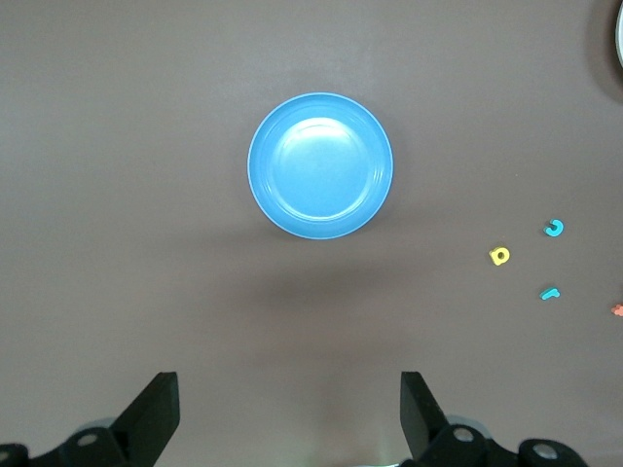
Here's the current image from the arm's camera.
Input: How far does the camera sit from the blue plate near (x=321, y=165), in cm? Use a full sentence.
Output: The distance between the lens and the blue plate near (x=321, y=165) is 53.1 centimeters.
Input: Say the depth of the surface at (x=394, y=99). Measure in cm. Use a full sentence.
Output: Seen from the camera, the surface at (x=394, y=99) lies at a depth of 51.4 centimeters.
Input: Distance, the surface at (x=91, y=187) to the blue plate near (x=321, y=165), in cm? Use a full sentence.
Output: The vector from the surface at (x=91, y=187) to the blue plate near (x=321, y=165) has a length of 33.4 centimeters.
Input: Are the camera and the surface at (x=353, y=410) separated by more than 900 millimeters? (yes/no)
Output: No.
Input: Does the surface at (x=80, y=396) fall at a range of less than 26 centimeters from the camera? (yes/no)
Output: No.
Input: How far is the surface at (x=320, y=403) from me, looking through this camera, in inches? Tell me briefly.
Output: The depth of the surface at (x=320, y=403) is 24.8 inches.
